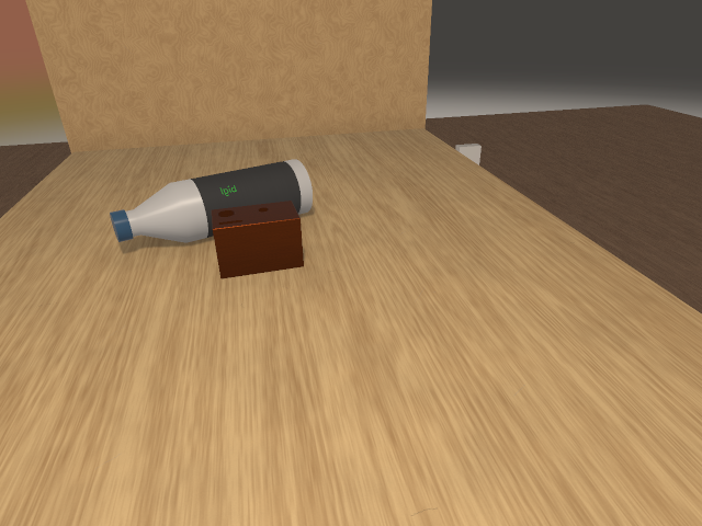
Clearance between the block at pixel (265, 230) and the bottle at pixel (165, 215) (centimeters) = 2.4 centimetres
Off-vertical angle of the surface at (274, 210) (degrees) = 90 deg
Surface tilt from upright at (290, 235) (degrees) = 0 deg
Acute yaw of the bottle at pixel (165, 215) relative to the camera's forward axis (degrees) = 58 deg
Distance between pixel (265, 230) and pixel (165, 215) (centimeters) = 11.4 centimetres
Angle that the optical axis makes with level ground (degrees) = 29 deg
